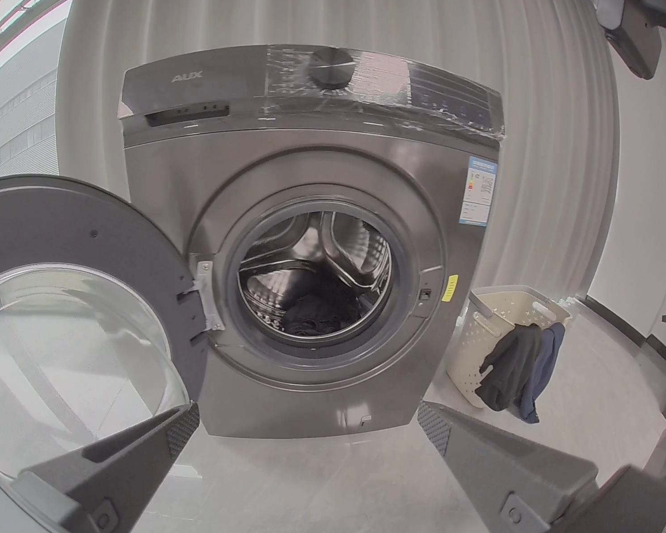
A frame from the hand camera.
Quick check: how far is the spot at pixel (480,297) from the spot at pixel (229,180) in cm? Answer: 84.3
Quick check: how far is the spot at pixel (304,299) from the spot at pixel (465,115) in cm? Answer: 54.7
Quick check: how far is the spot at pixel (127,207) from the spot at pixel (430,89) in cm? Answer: 41.8
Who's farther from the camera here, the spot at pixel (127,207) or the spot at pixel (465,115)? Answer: spot at pixel (465,115)
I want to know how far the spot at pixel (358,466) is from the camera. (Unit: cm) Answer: 48.4
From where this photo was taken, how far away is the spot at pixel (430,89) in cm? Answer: 28.1
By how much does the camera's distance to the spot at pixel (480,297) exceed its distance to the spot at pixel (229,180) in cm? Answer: 47.0
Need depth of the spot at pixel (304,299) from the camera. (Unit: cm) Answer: 64.1
